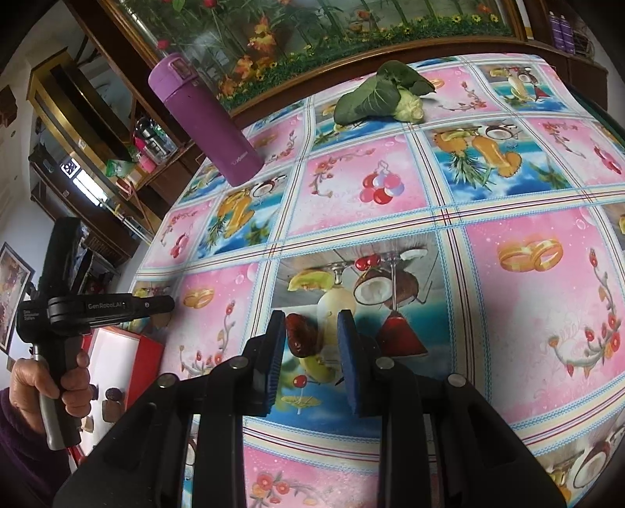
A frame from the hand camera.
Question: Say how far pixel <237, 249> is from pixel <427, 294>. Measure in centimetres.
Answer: approx. 18.6 centimetres

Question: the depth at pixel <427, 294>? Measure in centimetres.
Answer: approx. 12.8 centimetres

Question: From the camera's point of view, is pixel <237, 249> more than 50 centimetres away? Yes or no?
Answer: no

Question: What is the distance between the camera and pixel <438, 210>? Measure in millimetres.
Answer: approx. 156 millimetres

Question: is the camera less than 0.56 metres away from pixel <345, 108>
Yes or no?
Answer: yes

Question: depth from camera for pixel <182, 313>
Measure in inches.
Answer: approx. 9.0 inches

